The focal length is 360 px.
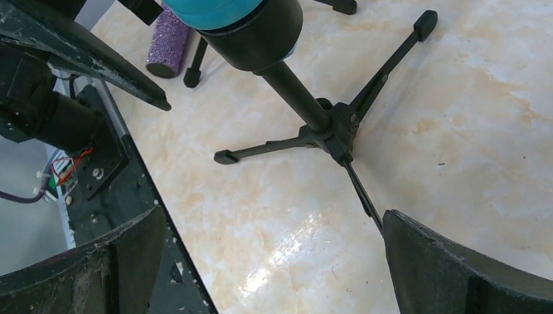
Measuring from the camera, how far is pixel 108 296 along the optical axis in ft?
0.317

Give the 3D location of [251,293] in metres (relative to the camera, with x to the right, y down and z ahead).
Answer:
(-0.019, 0.103, 0.269)

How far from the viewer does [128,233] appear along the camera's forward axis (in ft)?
0.369

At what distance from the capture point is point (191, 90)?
41.1 centimetres

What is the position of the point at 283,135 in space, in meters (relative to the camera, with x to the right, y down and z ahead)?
(0.006, -0.018, 0.313)

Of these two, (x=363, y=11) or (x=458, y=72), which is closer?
(x=458, y=72)

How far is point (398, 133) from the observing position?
10.13 inches

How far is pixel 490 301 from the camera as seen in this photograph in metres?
0.072

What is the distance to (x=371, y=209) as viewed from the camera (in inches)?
9.27

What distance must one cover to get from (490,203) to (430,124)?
0.218 ft

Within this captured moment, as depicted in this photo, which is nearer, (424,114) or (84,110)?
(424,114)

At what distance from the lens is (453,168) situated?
0.228m

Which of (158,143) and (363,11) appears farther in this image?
(158,143)

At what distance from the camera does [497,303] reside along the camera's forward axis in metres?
0.070

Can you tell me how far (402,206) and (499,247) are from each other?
0.197 ft

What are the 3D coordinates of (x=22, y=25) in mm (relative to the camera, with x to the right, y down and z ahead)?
(-82, -42, 118)

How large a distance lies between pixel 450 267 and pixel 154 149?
363 millimetres

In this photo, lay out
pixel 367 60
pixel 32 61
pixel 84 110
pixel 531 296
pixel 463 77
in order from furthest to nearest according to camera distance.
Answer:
pixel 84 110 → pixel 32 61 → pixel 367 60 → pixel 463 77 → pixel 531 296

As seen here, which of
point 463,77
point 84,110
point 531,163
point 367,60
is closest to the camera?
point 531,163

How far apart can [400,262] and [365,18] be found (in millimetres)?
250

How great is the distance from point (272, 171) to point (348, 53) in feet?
0.396

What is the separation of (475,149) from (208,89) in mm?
272

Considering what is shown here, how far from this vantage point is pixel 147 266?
0.413 ft
